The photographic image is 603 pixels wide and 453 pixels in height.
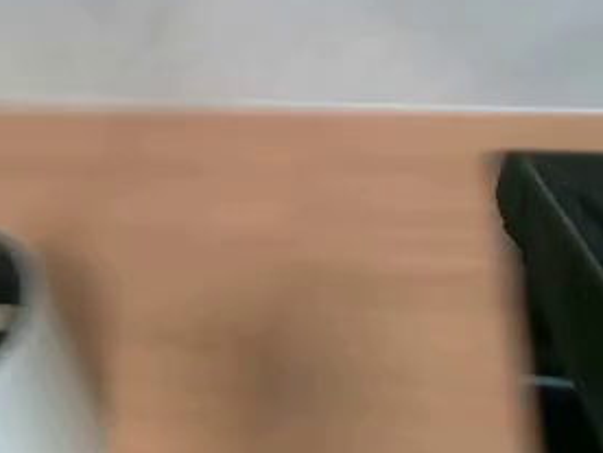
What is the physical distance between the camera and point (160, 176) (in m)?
0.78

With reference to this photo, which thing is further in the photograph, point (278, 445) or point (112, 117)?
point (112, 117)

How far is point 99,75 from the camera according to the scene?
2.727ft

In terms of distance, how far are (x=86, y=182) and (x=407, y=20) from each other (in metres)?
0.39

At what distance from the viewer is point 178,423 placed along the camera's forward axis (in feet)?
1.90

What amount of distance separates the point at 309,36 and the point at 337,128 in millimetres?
107

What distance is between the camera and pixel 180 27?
0.77 metres

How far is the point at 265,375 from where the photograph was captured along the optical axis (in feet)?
2.01

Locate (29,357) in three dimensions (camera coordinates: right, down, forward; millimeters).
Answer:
(-165, 80, 415)

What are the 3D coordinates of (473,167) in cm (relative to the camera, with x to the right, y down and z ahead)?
(17.1, -6.2, 76.4)

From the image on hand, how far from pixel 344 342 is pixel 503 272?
6.27 inches

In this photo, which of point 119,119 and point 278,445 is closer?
point 278,445

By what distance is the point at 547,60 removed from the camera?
771 mm

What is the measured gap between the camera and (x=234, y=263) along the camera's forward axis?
70.6cm

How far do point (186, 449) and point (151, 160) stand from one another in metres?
0.35

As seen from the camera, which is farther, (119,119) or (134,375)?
(119,119)

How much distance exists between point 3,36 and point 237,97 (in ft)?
0.96

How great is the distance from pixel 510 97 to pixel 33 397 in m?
0.59

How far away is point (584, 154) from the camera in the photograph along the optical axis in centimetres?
76.8

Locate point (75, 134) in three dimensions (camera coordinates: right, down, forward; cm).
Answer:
(-27.7, -11.2, 83.4)

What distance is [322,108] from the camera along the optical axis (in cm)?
82.7
